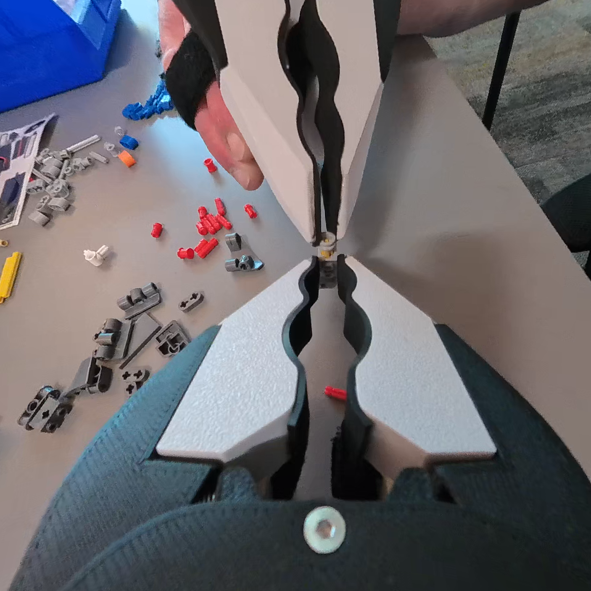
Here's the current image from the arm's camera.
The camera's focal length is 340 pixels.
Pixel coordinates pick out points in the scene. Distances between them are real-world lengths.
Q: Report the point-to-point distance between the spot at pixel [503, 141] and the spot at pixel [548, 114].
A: about 200 mm
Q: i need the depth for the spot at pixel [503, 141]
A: about 1141 mm
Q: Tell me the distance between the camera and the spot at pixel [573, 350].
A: about 143 mm
